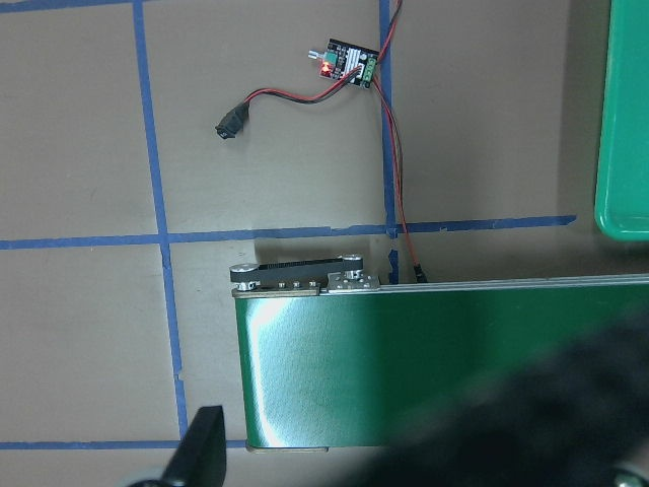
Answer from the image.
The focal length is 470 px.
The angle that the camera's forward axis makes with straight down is 10°.
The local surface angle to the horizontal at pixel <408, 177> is 0°.
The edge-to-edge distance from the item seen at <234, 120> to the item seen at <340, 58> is 8 centimeters.
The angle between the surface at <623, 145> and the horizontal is 4°.
